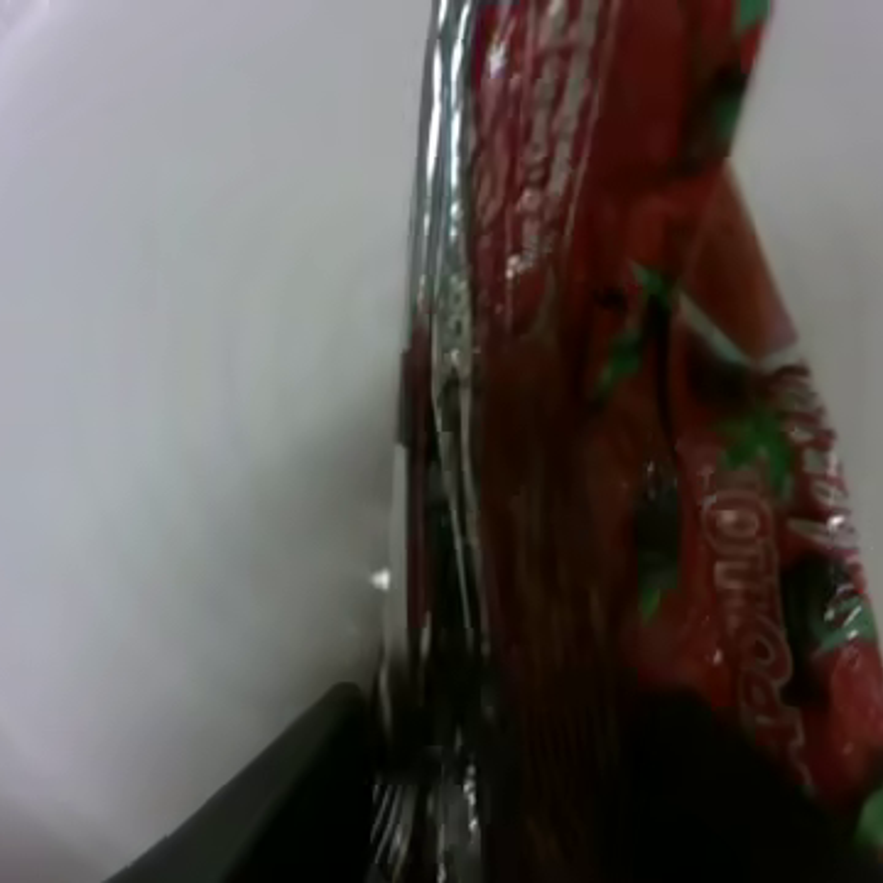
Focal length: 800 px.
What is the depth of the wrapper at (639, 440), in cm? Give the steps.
Actual size ≈ 4.9 cm
Edges: (401, 440), (832, 440)
Size in the image = 832 − 401 = 431 px
Distance from the camera = focal length × actual size / size in the image = 800 × 4.9 / 431 = 9.1 cm
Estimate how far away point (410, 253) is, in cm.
10.2
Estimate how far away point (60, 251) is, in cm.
10.3
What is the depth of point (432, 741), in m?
0.086
